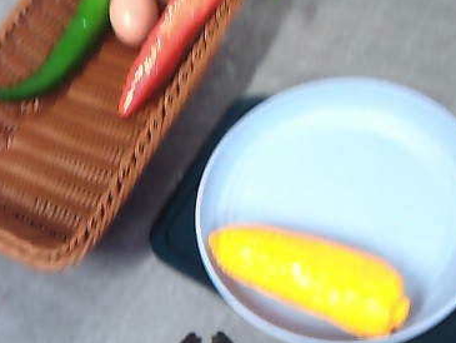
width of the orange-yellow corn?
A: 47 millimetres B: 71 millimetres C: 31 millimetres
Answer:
A
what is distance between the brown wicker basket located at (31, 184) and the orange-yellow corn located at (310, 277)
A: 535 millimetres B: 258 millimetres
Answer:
B
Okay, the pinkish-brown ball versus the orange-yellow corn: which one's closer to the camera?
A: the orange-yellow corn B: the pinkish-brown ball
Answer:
A
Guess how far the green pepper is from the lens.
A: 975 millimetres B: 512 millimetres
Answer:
B
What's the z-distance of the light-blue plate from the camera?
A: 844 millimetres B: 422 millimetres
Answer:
B
